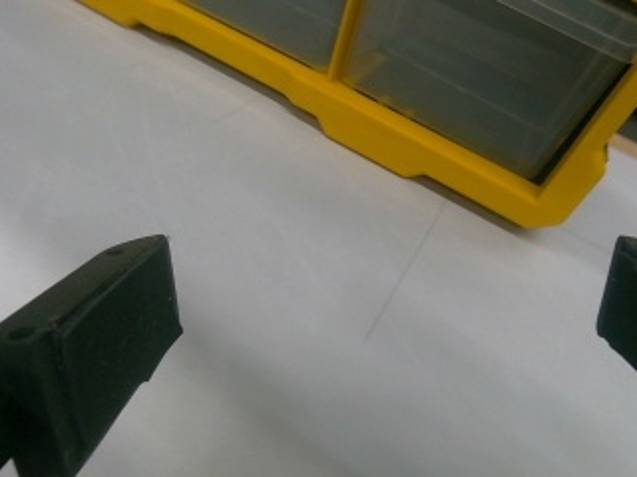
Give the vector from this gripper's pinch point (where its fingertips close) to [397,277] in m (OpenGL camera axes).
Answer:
(0.015, -0.010, -0.066)

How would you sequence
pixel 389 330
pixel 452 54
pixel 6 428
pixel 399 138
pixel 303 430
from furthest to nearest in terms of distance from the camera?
pixel 399 138 → pixel 452 54 → pixel 389 330 → pixel 303 430 → pixel 6 428

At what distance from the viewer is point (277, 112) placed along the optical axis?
0.242 metres

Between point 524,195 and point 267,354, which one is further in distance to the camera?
point 524,195

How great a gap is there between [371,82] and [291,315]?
0.129 meters

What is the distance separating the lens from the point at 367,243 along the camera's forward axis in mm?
187

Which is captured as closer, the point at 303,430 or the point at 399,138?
the point at 303,430

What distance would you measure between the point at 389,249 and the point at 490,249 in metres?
0.054

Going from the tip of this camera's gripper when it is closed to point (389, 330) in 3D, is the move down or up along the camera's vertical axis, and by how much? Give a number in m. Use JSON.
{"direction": "down", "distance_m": 0.028}

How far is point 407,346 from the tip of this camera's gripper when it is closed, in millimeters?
57

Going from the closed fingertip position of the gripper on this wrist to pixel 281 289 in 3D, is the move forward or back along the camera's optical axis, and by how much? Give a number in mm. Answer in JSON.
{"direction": "forward", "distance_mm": 49}

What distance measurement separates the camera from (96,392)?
67mm

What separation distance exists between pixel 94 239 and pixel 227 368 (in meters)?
0.068

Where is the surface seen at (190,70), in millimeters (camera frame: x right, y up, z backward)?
(-72, 95, -250)

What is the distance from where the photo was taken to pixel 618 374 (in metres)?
0.167

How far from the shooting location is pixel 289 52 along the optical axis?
23.2 cm

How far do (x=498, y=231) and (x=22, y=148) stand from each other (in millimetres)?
214

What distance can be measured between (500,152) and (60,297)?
0.193m

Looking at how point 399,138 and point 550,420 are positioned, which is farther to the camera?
point 399,138

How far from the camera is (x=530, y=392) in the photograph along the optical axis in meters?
0.153

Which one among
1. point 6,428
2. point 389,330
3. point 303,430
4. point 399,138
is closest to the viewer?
point 6,428

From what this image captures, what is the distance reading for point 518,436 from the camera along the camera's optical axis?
5.52 inches

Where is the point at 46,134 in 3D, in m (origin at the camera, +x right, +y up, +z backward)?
(-0.113, 0.044, -0.188)

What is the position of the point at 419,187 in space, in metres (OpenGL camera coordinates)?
(0.053, 0.027, -0.224)

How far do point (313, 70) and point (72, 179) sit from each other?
0.126 m

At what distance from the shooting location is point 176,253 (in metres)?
0.161

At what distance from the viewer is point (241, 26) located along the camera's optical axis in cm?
23.9
